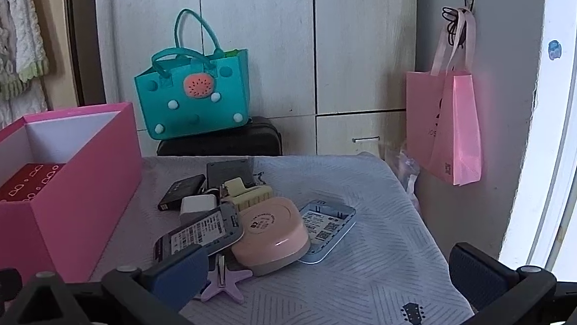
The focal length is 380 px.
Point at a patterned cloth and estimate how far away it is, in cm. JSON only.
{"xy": [357, 297], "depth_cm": 29.9}
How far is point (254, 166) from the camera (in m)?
0.539
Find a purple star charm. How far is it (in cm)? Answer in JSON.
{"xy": [228, 279], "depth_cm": 31.0}
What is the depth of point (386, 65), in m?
1.257
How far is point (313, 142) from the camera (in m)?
1.315
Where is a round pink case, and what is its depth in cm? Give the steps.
Pixel: (274, 232)
Edge pixels: (232, 252), (303, 220)
Apparent size = sqrt((303 - 232)^2 + (252 - 220)^2) = 78 px
Real size ≈ 7.1 cm
Distance = focal length * real size / apparent size = 380 * 7.1 / 78 = 34.6 cm
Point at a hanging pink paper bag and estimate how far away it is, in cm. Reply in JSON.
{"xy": [447, 127], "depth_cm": 88.7}
